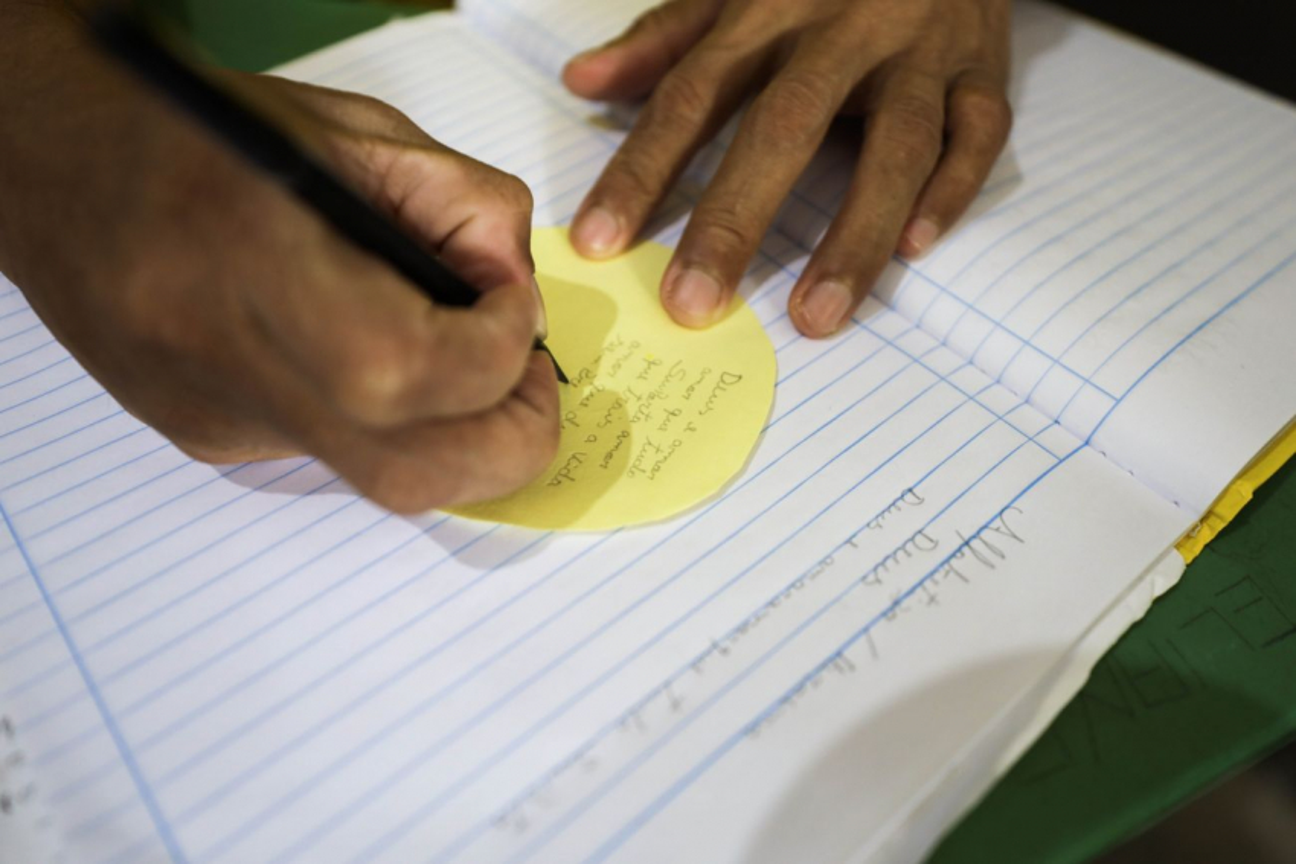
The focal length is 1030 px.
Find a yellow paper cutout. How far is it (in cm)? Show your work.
Pixel: (638, 396)
Edge pixels: (619, 524), (656, 244)
Apparent size = √((656 − 619)² + (524 − 244)²) = 282 px
Physical size ≈ 7.2 cm
Depth = focal length × physical size ÷ apparent size = 1030 × 7.2 ÷ 282 = 26.3 cm
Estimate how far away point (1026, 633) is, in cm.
22.2
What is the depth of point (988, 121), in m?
0.321
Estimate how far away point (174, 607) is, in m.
0.219
